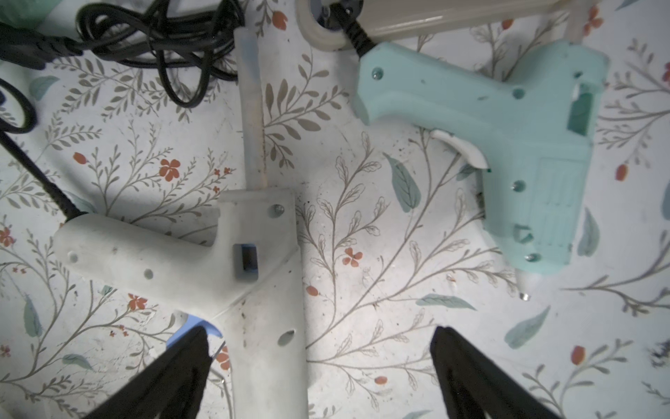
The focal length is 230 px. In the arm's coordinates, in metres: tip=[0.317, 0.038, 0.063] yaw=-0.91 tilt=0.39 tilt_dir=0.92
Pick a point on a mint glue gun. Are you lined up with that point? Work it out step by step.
Mint glue gun: pixel (520, 125)
Spot straight below the gripper: (335, 281)
Offset right in the picture ≈ 0.086 m
Offset up in the picture ≈ 0.084 m
Picture right, in the arm's axes = (cos(yaw), sin(yaw)) = (cos(-0.91), sin(-0.91)) = (0.614, -0.790)
Picture up, in the arm's axes = (-sin(yaw), cos(yaw)) = (0.790, 0.614)
Move = offset right * picture right + offset up * picture up = 0.086 * (0.614, -0.790) + 0.084 * (0.790, 0.614) = (0.119, -0.016) m
New position = tip + move = (0.317, 0.038) + (0.119, -0.016) = (0.436, 0.022) m
Distance to move = sqrt(0.119^2 + (-0.016)^2) = 0.120 m
Lined up (within 0.02 m)? 0.120 >= 0.02, so no
